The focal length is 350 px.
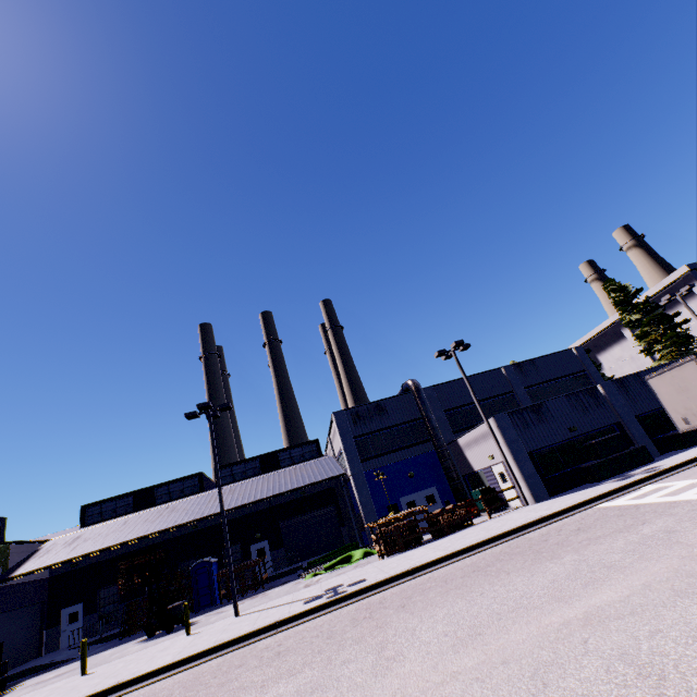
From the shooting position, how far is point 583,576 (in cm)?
757

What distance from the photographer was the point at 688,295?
40875mm

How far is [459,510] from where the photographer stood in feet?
65.9

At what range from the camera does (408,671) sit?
605cm

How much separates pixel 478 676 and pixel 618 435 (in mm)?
20063

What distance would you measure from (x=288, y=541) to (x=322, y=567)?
9463 mm

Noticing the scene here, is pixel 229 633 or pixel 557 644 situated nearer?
pixel 557 644

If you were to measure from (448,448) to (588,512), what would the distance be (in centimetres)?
1427

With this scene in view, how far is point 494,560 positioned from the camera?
11.3 metres

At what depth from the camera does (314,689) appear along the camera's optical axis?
259 inches

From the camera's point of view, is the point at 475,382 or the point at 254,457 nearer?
the point at 475,382

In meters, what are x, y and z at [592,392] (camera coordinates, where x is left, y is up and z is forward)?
(-15.76, -2.84, 22.47)

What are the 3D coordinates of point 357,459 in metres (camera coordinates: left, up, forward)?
(-0.71, -8.47, 26.70)

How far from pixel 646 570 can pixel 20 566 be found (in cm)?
3493

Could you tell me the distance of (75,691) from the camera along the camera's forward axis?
11.8m

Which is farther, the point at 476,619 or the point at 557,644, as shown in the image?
the point at 476,619

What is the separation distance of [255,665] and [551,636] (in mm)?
7578

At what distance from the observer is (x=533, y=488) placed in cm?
1909

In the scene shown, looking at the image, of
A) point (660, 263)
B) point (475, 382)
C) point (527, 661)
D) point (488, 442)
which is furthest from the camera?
point (660, 263)

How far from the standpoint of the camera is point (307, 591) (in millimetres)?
15664

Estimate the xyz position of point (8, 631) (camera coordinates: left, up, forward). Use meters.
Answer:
(22.72, -18.87, 23.27)

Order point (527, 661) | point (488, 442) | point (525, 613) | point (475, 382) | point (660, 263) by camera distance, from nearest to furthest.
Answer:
point (527, 661) < point (525, 613) < point (488, 442) < point (475, 382) < point (660, 263)

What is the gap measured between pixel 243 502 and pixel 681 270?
172ft
